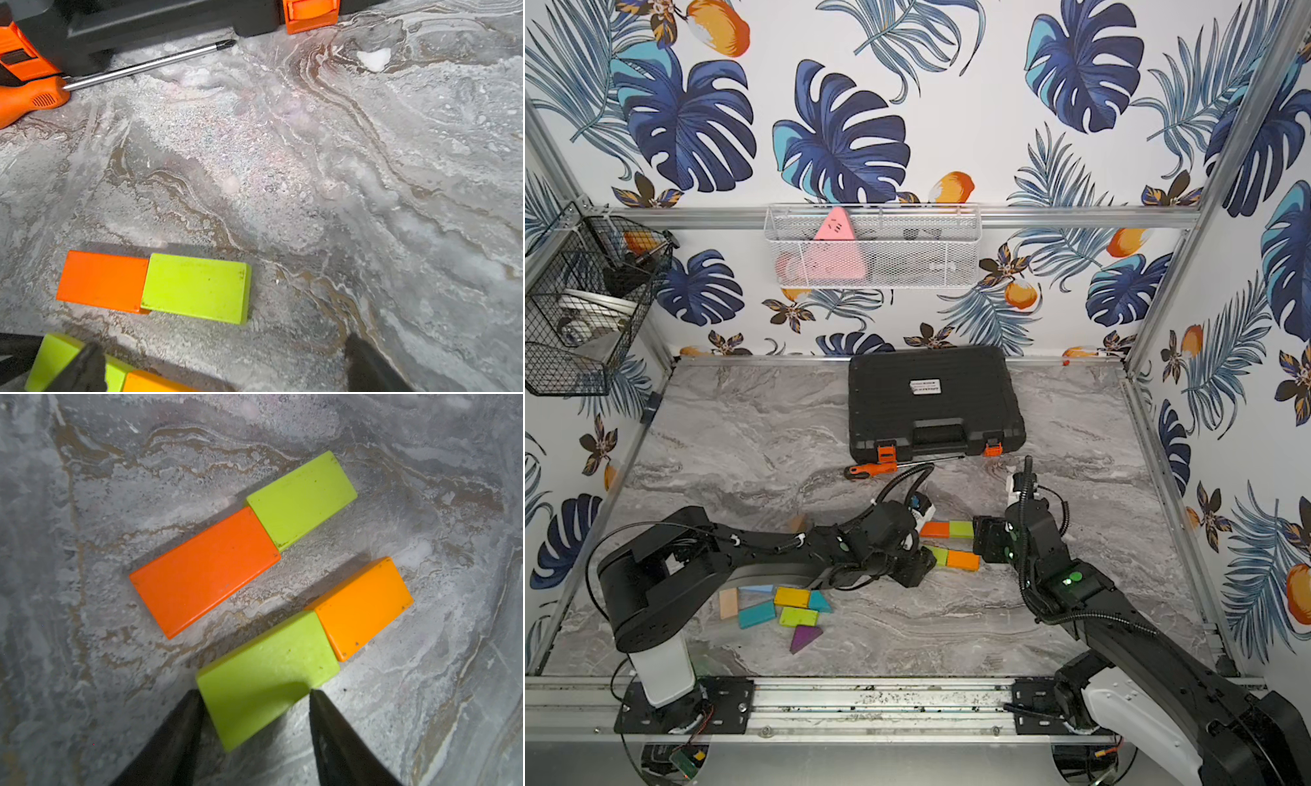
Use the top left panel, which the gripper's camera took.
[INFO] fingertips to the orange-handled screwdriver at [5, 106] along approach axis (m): 0.207
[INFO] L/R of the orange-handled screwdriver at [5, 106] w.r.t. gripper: left
